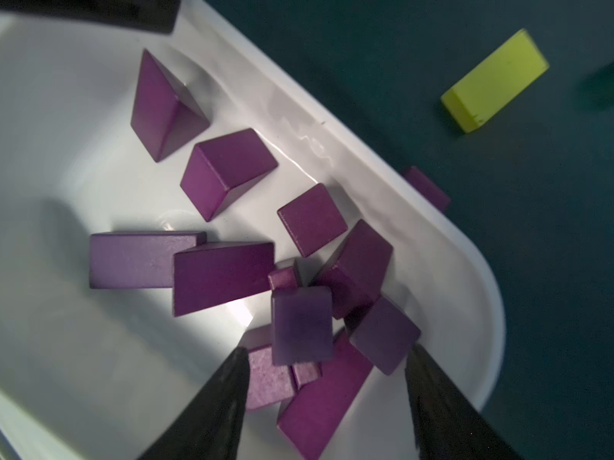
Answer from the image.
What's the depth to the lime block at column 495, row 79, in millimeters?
155
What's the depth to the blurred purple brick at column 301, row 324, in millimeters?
129
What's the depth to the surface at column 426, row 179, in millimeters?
144
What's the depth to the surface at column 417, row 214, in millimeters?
112
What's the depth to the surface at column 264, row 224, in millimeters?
170
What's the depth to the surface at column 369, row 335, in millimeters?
141
